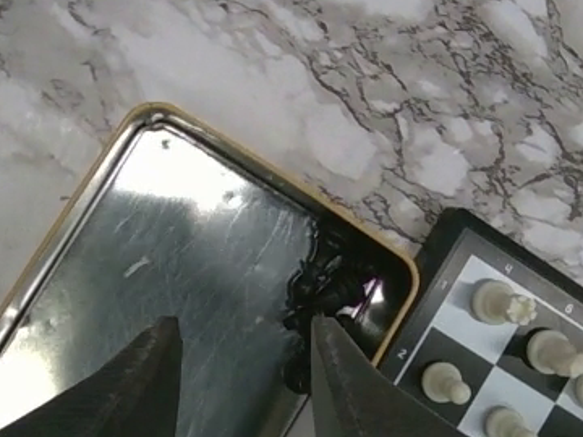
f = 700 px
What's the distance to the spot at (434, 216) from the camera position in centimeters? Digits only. 29.5
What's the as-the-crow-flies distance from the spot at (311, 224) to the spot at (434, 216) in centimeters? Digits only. 5.4
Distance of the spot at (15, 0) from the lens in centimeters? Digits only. 26.8
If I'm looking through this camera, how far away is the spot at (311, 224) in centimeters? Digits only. 28.0
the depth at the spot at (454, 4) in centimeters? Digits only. 29.6
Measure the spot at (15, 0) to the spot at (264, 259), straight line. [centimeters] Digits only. 13.8
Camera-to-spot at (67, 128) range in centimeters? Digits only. 27.1
